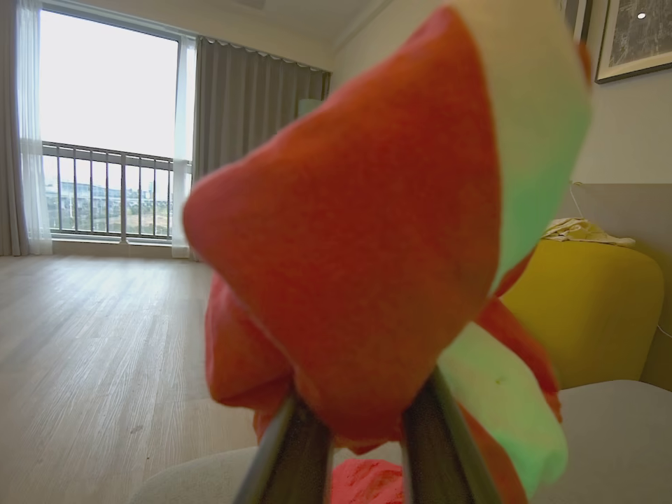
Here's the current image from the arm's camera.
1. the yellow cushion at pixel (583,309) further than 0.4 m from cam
Yes
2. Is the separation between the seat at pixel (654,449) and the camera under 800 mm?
Yes
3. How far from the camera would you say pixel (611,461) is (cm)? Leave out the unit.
45.7
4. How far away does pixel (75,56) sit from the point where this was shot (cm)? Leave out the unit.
286.3
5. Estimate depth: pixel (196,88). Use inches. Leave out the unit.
124.3
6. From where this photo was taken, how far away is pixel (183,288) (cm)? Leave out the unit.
237.2
